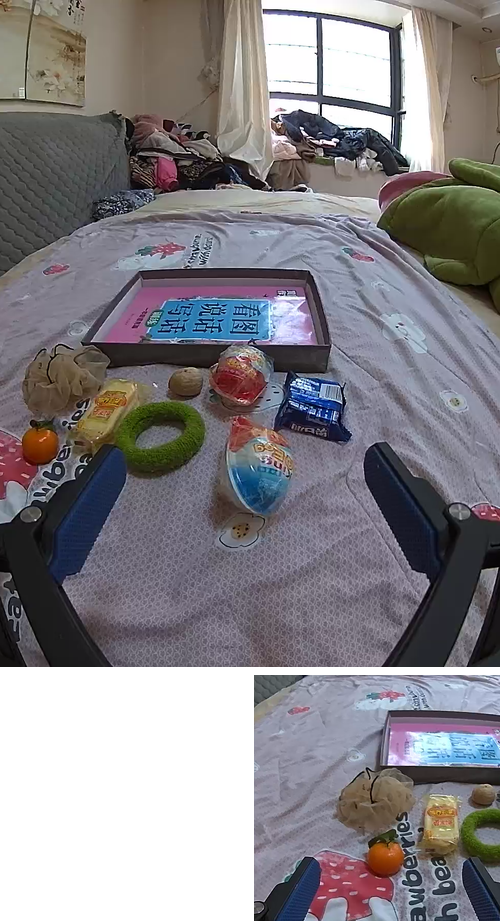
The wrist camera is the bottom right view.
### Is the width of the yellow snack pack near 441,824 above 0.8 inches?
Yep

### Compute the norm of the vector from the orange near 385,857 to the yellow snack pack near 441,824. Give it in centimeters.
My estimate is 7.4 centimeters.

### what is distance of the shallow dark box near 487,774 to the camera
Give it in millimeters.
I'd estimate 335 millimeters.

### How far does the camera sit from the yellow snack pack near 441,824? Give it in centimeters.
Estimated at 25.5 centimeters.

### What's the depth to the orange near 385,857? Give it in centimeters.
It's 22.7 centimeters away.

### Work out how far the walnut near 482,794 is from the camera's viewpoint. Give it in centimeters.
The camera is 29.2 centimeters from the walnut near 482,794.

